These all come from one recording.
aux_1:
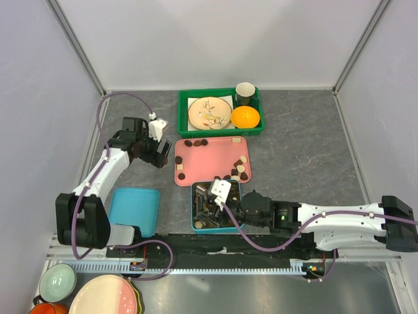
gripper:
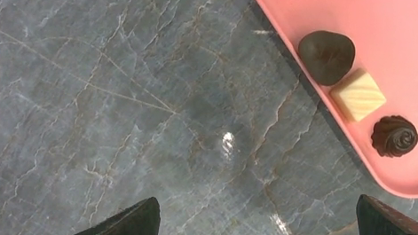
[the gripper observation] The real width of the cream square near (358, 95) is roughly 2.6 cm.
